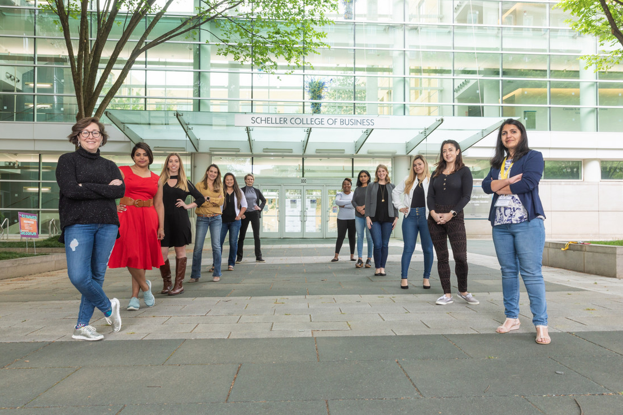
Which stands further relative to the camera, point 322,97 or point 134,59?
point 322,97

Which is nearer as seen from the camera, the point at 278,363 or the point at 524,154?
the point at 278,363

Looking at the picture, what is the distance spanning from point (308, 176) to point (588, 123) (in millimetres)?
12971

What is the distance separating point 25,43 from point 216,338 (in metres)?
20.6

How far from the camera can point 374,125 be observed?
14937mm

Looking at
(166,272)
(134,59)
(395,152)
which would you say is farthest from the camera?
(395,152)

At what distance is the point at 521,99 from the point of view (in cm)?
1965

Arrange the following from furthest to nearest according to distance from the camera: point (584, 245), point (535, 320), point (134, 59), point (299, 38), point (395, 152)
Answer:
1. point (395, 152)
2. point (299, 38)
3. point (134, 59)
4. point (584, 245)
5. point (535, 320)

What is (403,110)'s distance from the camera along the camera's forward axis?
19117 mm

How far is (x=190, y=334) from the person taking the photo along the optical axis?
3.84 metres

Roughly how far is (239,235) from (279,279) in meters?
3.05

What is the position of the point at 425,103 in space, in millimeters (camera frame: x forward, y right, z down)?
(19234, 5054, -4630)

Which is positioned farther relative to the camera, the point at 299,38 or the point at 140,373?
the point at 299,38

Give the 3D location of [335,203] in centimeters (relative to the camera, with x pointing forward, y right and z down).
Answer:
(982, 55, -9)

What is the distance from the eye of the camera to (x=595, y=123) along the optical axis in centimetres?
1962

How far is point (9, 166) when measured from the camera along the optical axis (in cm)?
1816

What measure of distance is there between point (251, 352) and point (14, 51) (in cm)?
2122

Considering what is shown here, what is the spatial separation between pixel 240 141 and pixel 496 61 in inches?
481

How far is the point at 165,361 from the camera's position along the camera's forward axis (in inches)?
123

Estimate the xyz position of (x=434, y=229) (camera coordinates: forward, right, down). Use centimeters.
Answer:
(523, 149, 27)

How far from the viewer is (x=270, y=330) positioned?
157 inches

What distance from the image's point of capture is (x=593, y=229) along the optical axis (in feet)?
59.6

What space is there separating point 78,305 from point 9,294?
186 centimetres
